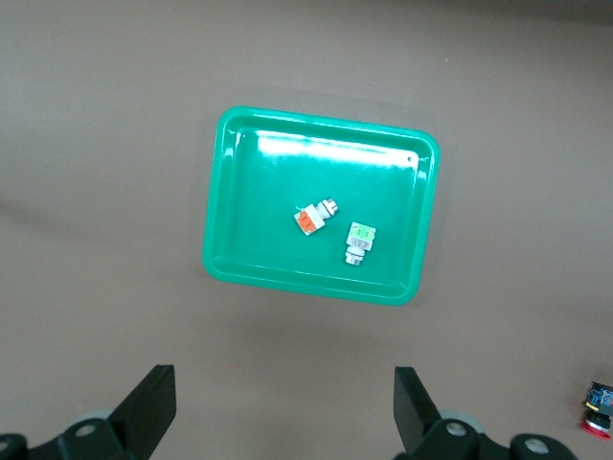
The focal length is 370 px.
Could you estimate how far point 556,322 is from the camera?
58.7 cm

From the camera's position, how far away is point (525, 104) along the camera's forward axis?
55.7 cm

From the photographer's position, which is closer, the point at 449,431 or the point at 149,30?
the point at 449,431

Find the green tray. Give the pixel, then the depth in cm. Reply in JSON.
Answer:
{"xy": [223, 230], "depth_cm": 58.0}

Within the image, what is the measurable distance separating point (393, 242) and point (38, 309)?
23.32 inches

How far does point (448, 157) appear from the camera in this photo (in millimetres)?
569

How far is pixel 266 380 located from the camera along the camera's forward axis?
610mm

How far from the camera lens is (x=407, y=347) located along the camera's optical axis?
0.598 m

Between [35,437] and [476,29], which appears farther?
[35,437]

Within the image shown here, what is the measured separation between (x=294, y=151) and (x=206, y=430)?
485mm

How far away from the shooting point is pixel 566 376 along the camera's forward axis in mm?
595

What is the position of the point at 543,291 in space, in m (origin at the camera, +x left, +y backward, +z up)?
(-0.371, -0.583, -0.091)

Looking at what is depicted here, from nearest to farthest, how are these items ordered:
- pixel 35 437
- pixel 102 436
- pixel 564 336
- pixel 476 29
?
pixel 102 436, pixel 476 29, pixel 564 336, pixel 35 437

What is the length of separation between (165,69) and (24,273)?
1.331ft

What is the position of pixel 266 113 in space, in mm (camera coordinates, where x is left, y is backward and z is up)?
(63, -548, 178)

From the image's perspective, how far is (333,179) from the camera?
577mm

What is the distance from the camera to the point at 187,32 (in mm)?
563

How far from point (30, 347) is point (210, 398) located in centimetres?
31.5
